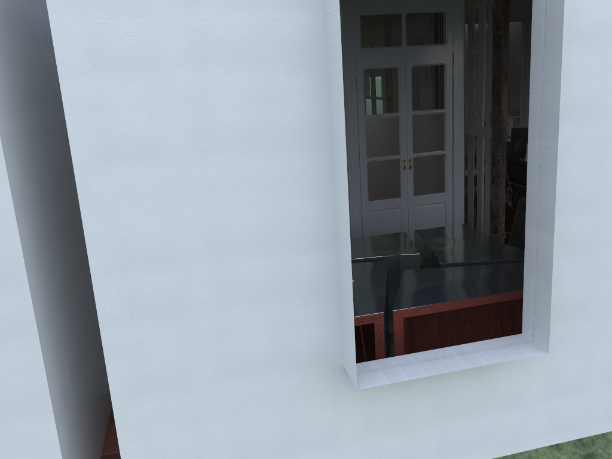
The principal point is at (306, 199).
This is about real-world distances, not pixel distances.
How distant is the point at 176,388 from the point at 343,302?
83cm

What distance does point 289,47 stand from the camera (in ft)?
7.02

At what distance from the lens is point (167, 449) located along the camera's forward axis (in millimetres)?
2384

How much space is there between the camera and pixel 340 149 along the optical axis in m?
2.14

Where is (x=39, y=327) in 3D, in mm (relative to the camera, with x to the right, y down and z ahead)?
(-1097, 524, 2180)

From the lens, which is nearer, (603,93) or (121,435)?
(121,435)

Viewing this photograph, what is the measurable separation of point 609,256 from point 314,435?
5.71 ft

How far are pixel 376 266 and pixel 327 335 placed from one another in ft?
4.75

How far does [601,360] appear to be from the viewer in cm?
284

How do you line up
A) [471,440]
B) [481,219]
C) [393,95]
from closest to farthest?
1. [471,440]
2. [393,95]
3. [481,219]

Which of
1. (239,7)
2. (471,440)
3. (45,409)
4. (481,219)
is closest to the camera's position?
(239,7)

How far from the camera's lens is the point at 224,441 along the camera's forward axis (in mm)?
2440

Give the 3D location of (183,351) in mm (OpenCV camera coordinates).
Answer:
(-535, 658, 2304)

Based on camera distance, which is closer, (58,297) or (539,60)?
(539,60)

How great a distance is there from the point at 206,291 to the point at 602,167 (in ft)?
6.50

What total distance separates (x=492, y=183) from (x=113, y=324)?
4414 mm

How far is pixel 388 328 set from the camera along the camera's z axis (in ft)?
12.5

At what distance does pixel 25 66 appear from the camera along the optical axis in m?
2.40

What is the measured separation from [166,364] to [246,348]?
351 millimetres

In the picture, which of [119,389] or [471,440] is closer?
[119,389]

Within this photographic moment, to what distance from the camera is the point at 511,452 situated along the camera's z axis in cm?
283

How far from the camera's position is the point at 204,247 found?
2.23 metres

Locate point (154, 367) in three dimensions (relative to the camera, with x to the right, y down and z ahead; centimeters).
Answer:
(-66, 73, 229)
